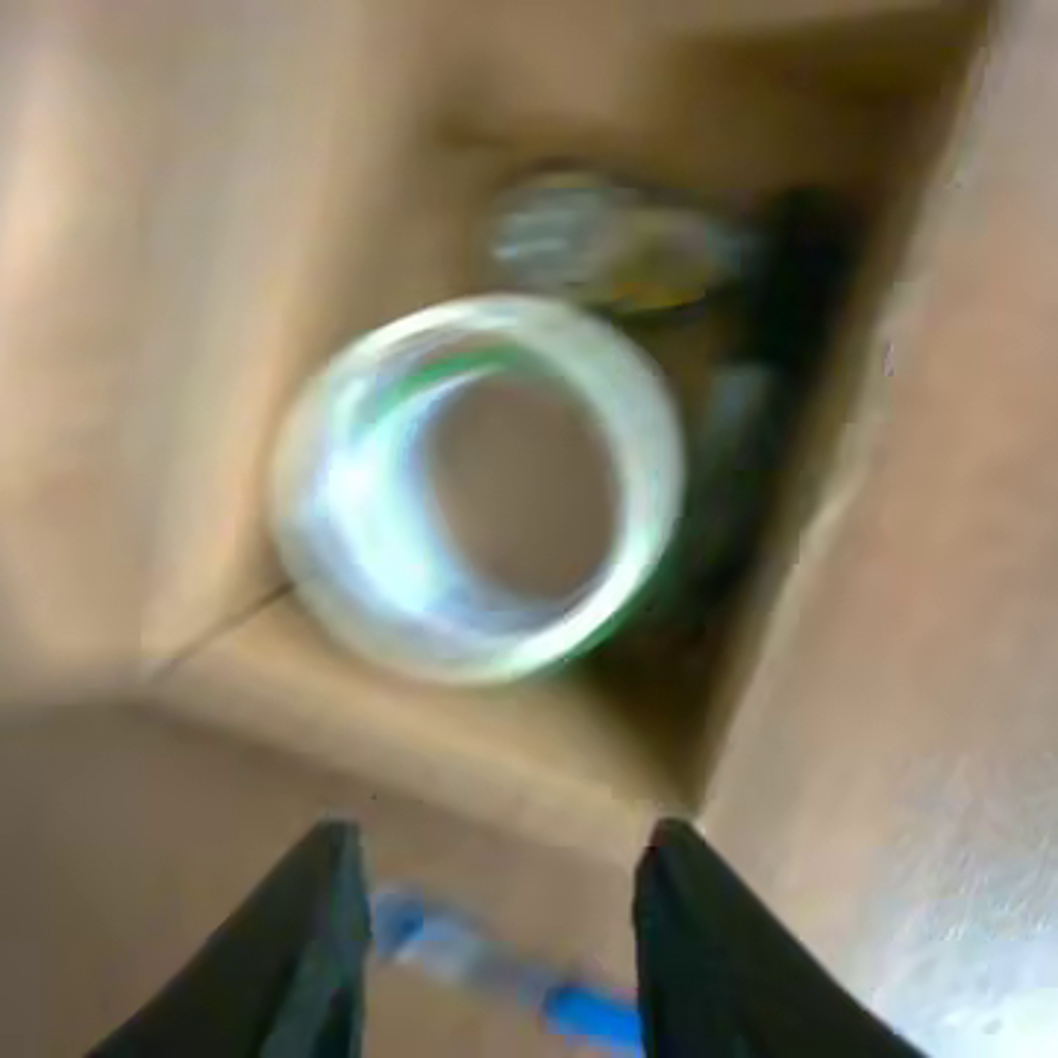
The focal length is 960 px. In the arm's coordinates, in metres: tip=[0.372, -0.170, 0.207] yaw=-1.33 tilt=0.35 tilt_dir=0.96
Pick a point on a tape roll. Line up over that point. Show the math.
Tape roll: at (430, 618)
Where the gripper would land: (651, 565)
Gap right in the image: about -0.058 m
Gap up in the image: about -0.019 m
Image right, in the arm's axes = (cos(yaw), sin(yaw)) = (cos(-1.33), sin(-1.33)) = (0.238, -0.971)
Image up, in the arm's axes = (-sin(yaw), cos(yaw)) = (0.971, 0.238)
Move = gap right * image right + gap up * image up = -0.058 * (0.238, -0.971) + (-0.019) * (0.971, 0.238) = (-0.032, 0.052) m
Goal = tip + move = (0.372, -0.170) + (-0.032, 0.052) = (0.340, -0.118) m
Distance to move = sqrt((-0.032)^2 + 0.052^2) = 0.061 m
Already lined up (within 0.02 m)? 0.061 >= 0.02, so no
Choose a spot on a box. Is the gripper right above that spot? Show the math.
Box: at (218, 166)
Where the gripper would land: (651, 565)
Gap right in the image: about -0.147 m
Gap up in the image: about 0.107 m
Image right, in the arm's axes = (cos(yaw), sin(yaw)) = (cos(-1.33), sin(-1.33)) = (0.238, -0.971)
Image up, in the arm's axes = (-sin(yaw), cos(yaw)) = (0.971, 0.238)
Move = gap right * image right + gap up * image up = -0.147 * (0.238, -0.971) + 0.107 * (0.971, 0.238) = (0.069, 0.168) m
Goal = tip + move = (0.372, -0.170) + (0.069, 0.168) = (0.441, -0.002) m
Distance to move = sqrt(0.069^2 + 0.168^2) = 0.182 m
Lined up (within 0.02 m)? 0.182 >= 0.02, so no
